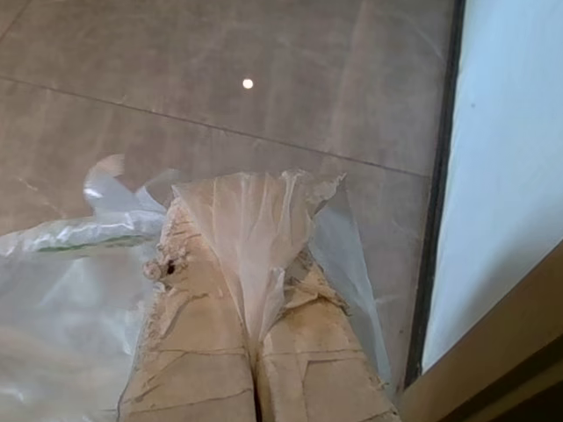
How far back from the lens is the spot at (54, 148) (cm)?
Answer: 90.0 centimetres
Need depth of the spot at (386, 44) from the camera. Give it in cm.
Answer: 113.8 centimetres
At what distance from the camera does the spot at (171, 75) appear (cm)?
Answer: 102.7 centimetres
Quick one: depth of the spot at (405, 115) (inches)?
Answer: 40.7 inches
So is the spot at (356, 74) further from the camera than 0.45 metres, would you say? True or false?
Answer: True
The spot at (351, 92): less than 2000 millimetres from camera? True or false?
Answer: True
